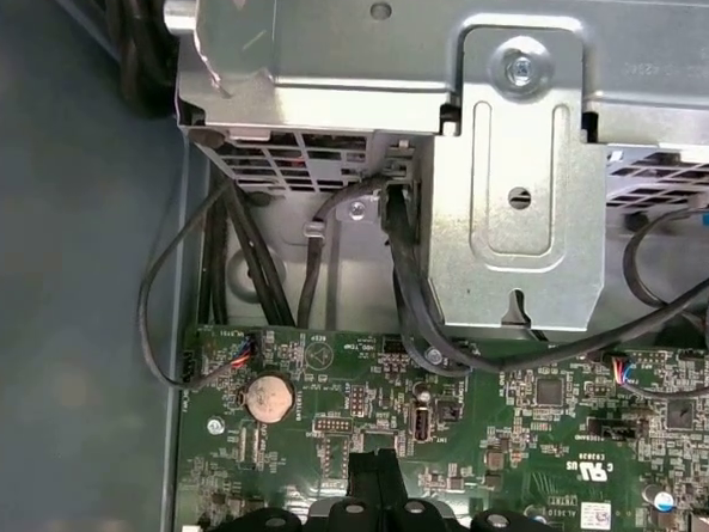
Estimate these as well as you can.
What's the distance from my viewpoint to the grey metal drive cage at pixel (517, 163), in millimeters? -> 132 millimeters
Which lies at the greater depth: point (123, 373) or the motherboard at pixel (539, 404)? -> The motherboard at pixel (539, 404)
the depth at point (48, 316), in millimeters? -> 115 millimeters
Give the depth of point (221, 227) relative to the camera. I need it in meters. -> 0.226 meters
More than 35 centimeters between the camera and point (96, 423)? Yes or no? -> No
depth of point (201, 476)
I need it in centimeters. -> 20.5 centimeters
